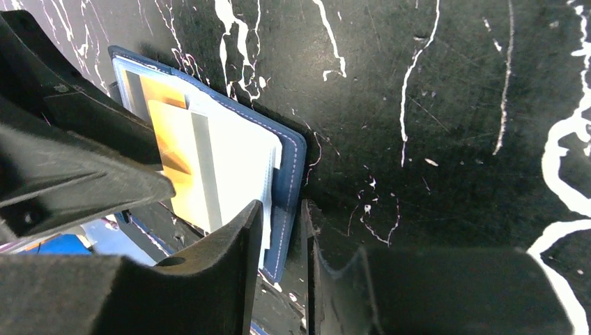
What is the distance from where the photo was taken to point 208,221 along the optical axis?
0.645 ft

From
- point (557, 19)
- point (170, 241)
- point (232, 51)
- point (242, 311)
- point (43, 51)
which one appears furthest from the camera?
point (170, 241)

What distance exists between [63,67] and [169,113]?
6.8cm

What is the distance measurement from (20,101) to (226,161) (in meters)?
0.118

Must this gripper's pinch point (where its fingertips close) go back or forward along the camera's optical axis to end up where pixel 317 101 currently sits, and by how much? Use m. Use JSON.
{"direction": "back", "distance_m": 0.026}

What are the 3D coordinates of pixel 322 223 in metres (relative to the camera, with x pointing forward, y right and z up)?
(0.108, 0.009, -0.019)

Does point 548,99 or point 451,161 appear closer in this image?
point 548,99

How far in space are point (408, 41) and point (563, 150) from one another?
52 mm

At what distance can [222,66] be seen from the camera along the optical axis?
15.0 centimetres

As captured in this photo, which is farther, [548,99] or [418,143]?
[418,143]

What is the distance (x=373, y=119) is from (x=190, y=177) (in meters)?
0.120

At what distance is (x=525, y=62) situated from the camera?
0.252 ft

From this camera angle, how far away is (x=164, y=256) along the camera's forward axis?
13.91 inches

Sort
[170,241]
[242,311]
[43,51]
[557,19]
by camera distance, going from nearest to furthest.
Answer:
[557,19]
[242,311]
[43,51]
[170,241]

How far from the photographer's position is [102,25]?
211 mm

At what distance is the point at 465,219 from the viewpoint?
0.104 meters

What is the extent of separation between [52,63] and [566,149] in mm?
232

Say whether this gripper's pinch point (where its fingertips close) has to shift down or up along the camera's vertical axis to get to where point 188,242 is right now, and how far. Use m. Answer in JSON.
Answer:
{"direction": "down", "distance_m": 0.052}

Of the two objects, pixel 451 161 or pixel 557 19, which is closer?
pixel 557 19

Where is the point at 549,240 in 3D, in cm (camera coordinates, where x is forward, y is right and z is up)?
(9.1, 7.7, -2.1)

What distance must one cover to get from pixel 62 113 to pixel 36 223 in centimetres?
6.3

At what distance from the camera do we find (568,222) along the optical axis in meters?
0.085

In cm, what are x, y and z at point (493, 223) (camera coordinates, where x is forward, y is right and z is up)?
(9.9, 6.5, -1.7)

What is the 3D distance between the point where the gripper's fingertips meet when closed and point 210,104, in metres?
0.064

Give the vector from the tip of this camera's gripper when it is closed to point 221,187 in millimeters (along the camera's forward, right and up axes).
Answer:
(27, -36, 8)

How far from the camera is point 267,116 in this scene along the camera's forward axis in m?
0.145

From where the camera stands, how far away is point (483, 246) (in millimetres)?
104
